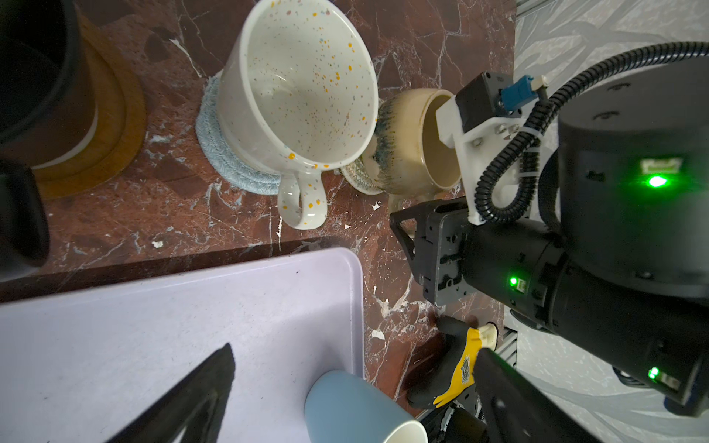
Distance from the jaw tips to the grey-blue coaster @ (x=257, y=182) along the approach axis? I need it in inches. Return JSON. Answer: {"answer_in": 5.8}
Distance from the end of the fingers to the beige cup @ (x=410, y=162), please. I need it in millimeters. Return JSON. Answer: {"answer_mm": 162}
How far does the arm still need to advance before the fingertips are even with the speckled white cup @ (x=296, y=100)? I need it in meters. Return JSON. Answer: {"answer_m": 0.185}
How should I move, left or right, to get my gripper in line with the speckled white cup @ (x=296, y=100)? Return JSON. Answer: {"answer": "left"}
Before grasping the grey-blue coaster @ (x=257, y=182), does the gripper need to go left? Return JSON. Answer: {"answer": true}
